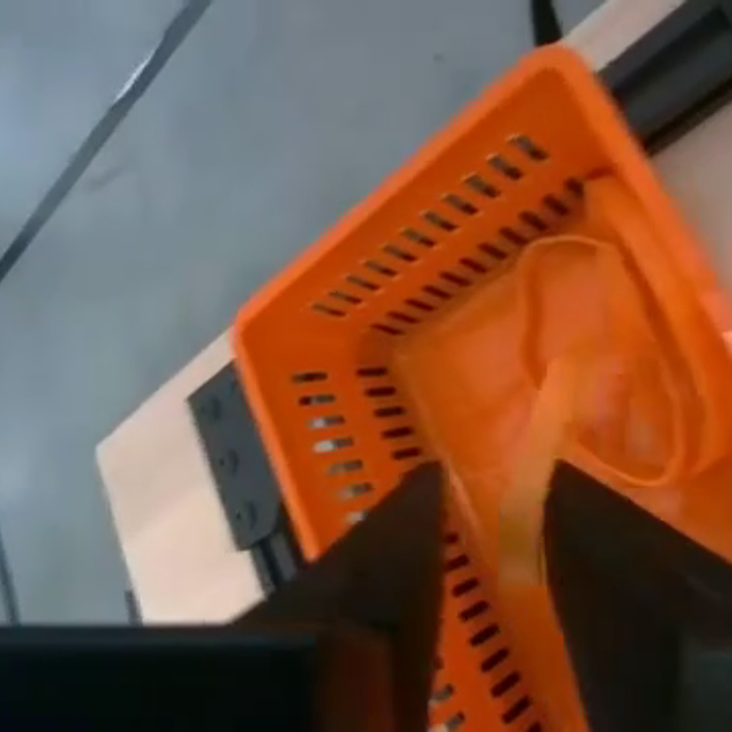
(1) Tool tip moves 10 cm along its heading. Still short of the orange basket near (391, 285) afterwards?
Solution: no
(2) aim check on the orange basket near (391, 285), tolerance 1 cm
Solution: no
